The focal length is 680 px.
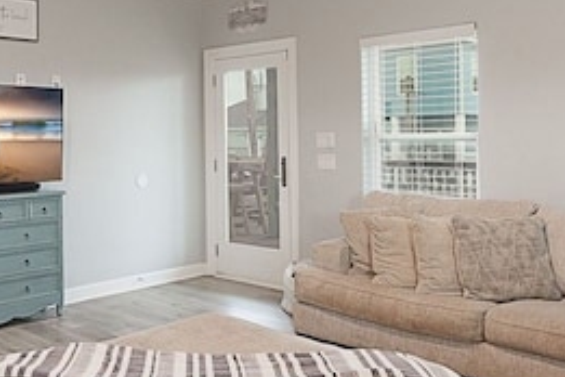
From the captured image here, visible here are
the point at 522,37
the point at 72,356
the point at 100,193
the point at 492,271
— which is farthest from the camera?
the point at 100,193

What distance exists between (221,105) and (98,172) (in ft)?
4.50

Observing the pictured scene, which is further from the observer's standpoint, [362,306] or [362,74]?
[362,74]

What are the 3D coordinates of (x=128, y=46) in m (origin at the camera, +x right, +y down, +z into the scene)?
(-1.30, -1.19, 5.54)

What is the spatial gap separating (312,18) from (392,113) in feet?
3.32

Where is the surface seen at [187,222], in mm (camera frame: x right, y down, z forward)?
(-888, 301, 6191)

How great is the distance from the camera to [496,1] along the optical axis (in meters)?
4.53

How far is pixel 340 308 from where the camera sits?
13.5 ft

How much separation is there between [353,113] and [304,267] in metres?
1.41

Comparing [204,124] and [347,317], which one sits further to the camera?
[204,124]

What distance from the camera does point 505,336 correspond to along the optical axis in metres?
3.50

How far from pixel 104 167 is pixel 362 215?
7.29 ft

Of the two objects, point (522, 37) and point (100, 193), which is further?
point (100, 193)

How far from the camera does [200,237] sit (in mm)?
6327

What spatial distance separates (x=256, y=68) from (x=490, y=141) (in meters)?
2.10

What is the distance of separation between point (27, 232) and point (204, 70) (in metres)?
2.39

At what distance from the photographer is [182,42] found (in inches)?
237

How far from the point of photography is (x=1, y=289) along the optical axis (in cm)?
443

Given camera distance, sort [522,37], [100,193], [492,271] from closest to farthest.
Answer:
[492,271]
[522,37]
[100,193]

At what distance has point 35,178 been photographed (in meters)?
4.75

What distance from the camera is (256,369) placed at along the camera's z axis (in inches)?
97.6

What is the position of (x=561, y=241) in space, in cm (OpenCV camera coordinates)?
(145, 27, 390)

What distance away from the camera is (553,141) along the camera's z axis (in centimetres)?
442
